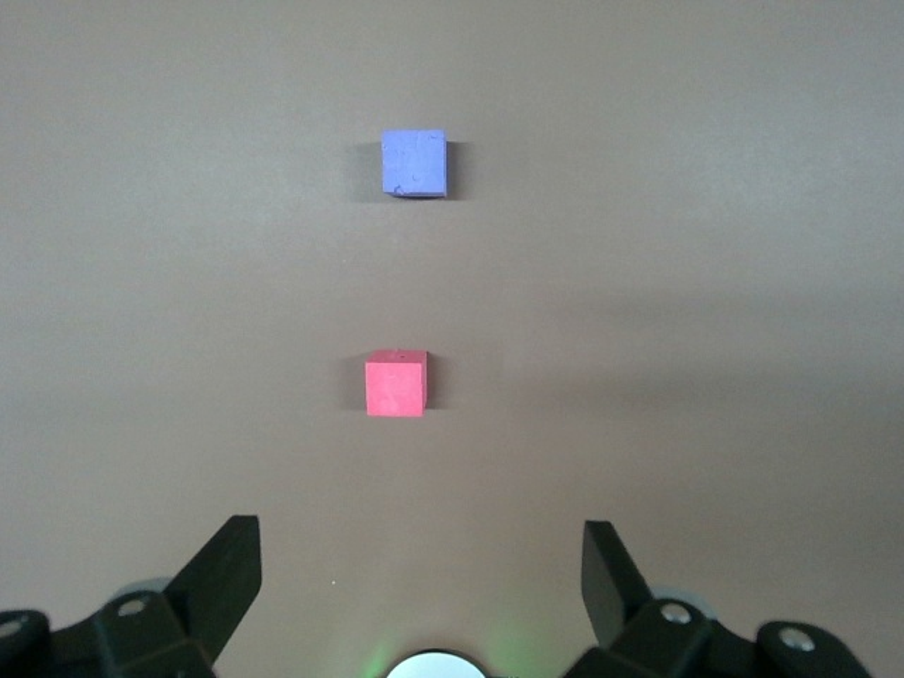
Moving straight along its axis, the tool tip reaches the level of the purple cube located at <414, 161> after 0.391 m.
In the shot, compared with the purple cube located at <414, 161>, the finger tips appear lower.
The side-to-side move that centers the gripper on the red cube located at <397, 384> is 0.052 m left.
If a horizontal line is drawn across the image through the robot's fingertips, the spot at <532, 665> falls below it.
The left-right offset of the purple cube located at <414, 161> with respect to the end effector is 0.031 m left.
